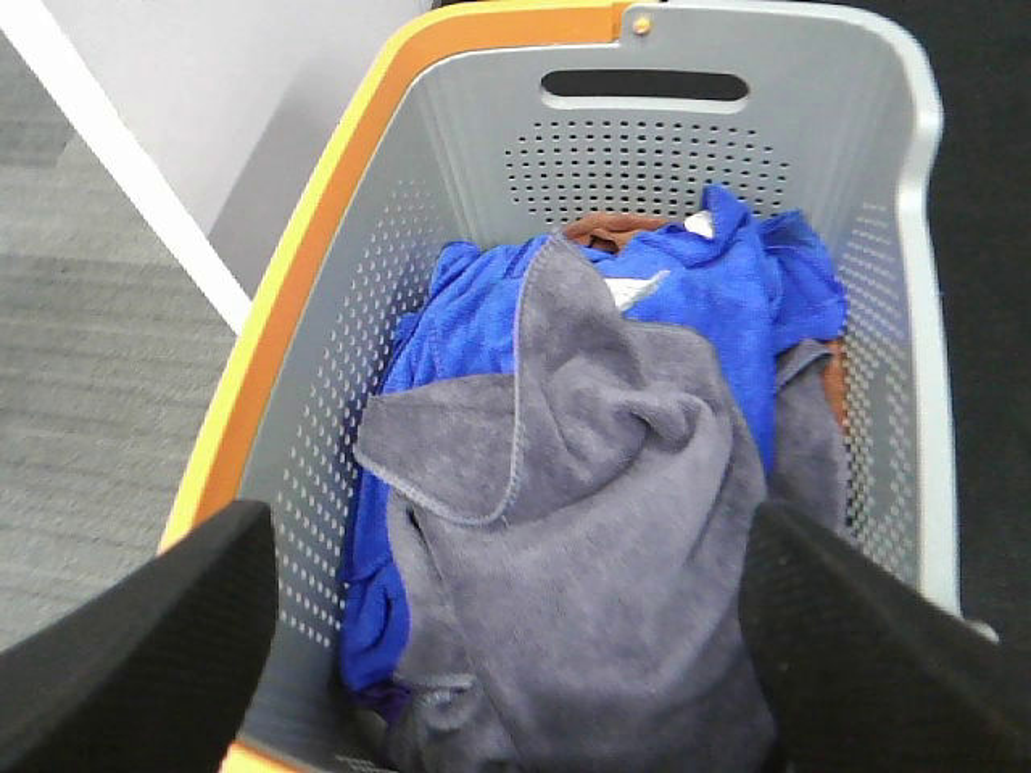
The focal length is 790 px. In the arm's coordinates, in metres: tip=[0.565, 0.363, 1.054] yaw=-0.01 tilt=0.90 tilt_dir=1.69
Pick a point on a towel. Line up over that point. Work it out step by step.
Towel: pixel (596, 533)
Spot straight below the gripper: (585, 715)
Offset right in the image ≈ 0.008 m
Offset up in the image ≈ 0.069 m
Image right, in the arm's axes = (cos(yaw), sin(yaw)) = (cos(-0.01), sin(-0.01)) = (1.000, -0.010)
Image up, in the arm's axes = (-sin(yaw), cos(yaw)) = (0.010, 1.000)
Move = offset right · image right + offset up · image up = 0.008 · (1.000, -0.010) + 0.069 · (0.010, 1.000) = (0.009, 0.069) m
Target = tip + move = (0.565, 0.363) + (0.009, 0.069) = (0.574, 0.432) m
Distance to move = √(0.009² + 0.069²) = 0.070 m
Lined up before moving (within 0.02 m)? 0.070 ≥ 0.02, so no
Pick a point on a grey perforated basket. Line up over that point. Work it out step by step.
Grey perforated basket: pixel (645, 145)
Spot straight below the gripper: (585, 715)
Offset right in the image ≈ 0.049 m
Offset up in the image ≈ 0.313 m
Image right, in the arm's axes = (cos(yaw), sin(yaw)) = (cos(-0.01), sin(-0.01)) = (1.000, -0.010)
Image up, in the arm's axes = (-sin(yaw), cos(yaw)) = (0.010, 1.000)
Move = offset right · image right + offset up · image up = 0.049 · (1.000, -0.010) + 0.313 · (0.010, 1.000) = (0.052, 0.313) m
Target = tip + move = (0.565, 0.363) + (0.052, 0.313) = (0.617, 0.676) m
Distance to move = √(0.052² + 0.313²) = 0.317 m
Lined up before moving (within 0.02 m)? 0.317 ≥ 0.02, so no
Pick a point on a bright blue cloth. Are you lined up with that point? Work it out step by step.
Bright blue cloth: pixel (709, 290)
Spot straight below the gripper: (585, 715)
Offset right in the image ≈ 0.079 m
Offset up in the image ≈ 0.226 m
Image right, in the arm's axes = (cos(yaw), sin(yaw)) = (cos(-0.01), sin(-0.01)) = (1.000, -0.010)
Image up, in the arm's axes = (-sin(yaw), cos(yaw)) = (0.010, 1.000)
Move = offset right · image right + offset up · image up = 0.079 · (1.000, -0.010) + 0.226 · (0.010, 1.000) = (0.081, 0.225) m
Target = tip + move = (0.565, 0.363) + (0.081, 0.225) = (0.646, 0.588) m
Distance to move = √(0.081² + 0.225²) = 0.239 m
Lined up (within 0.02 m)? 0.239 ≥ 0.02, so no
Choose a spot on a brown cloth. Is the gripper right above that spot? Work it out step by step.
Brown cloth: pixel (604, 231)
Spot straight below the gripper: (585, 715)
Offset right in the image ≈ 0.022 m
Offset up in the image ≈ 0.293 m
Image right, in the arm's axes = (cos(yaw), sin(yaw)) = (cos(-0.01), sin(-0.01)) = (1.000, -0.010)
Image up, in the arm's axes = (-sin(yaw), cos(yaw)) = (0.010, 1.000)
Move = offset right · image right + offset up · image up = 0.022 · (1.000, -0.010) + 0.293 · (0.010, 1.000) = (0.025, 0.293) m
Target = tip + move = (0.565, 0.363) + (0.025, 0.293) = (0.590, 0.656) m
Distance to move = √(0.025² + 0.293²) = 0.294 m
Lined up (within 0.02 m)? 0.294 ≥ 0.02, so no
